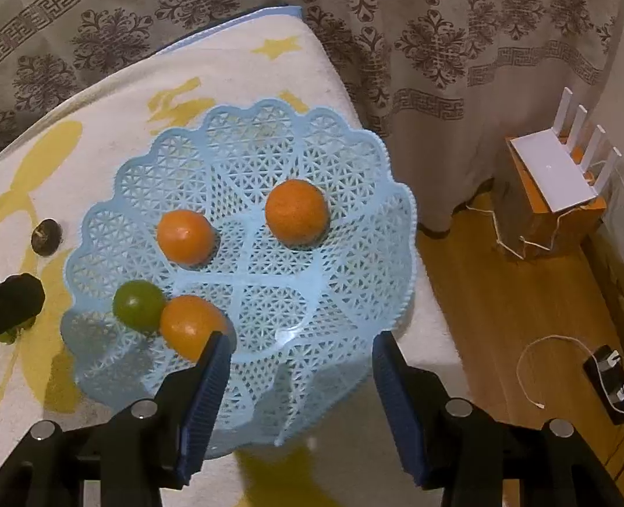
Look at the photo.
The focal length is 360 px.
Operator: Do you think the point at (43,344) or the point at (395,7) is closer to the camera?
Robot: The point at (43,344)
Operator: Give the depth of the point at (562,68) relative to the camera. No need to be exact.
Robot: 23 inches
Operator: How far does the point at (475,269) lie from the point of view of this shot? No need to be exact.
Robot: 35 inches
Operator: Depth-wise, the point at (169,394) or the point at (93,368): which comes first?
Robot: The point at (169,394)
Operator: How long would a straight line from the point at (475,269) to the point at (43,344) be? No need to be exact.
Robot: 37 inches
